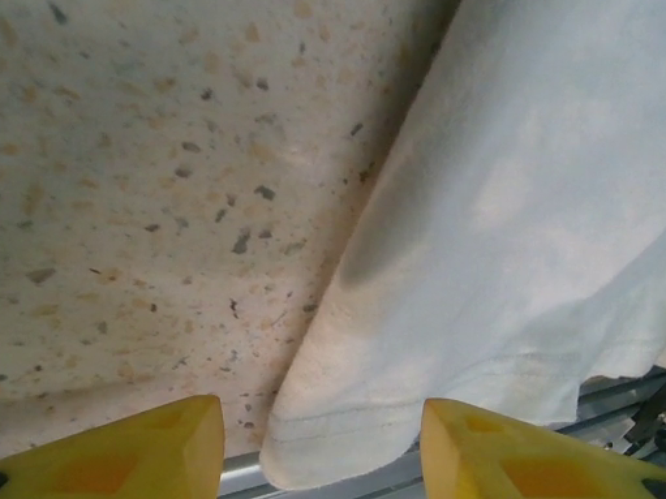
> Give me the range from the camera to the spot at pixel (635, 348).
22.1cm
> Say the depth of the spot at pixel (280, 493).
15.7cm
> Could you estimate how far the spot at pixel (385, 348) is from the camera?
11.8cm
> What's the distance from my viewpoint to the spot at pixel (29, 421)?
8.9cm
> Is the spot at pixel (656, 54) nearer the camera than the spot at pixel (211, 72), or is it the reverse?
the spot at pixel (211, 72)
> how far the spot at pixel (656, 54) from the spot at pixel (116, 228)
11.6cm
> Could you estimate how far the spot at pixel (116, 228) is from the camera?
7.5cm
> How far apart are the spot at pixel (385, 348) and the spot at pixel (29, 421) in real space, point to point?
7.3cm
